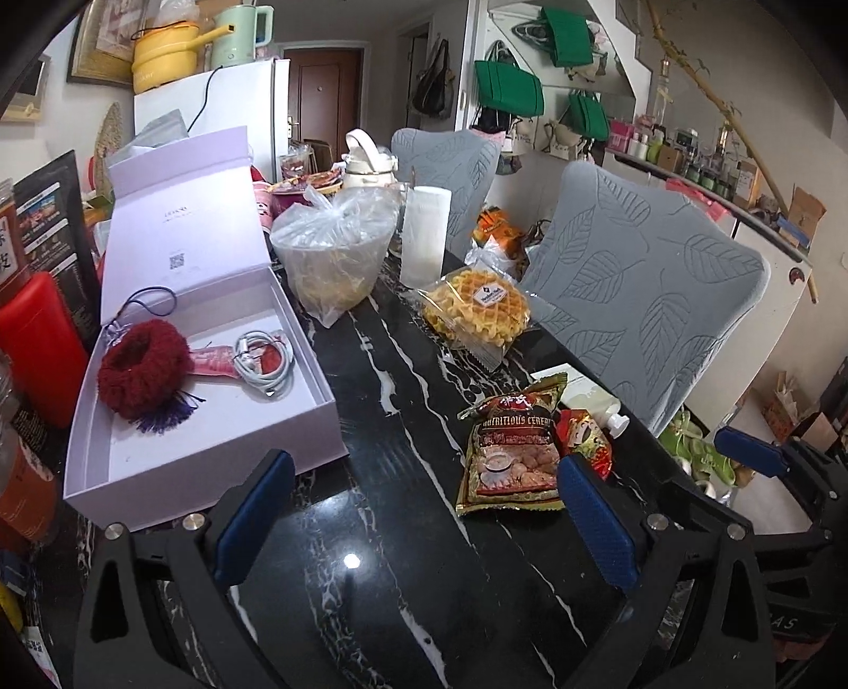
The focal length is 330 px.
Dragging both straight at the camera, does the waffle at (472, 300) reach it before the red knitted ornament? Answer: No
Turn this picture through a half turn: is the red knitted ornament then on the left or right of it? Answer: Right
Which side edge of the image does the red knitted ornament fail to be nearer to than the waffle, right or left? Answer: Right
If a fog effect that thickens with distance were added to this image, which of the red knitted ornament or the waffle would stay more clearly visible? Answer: The red knitted ornament
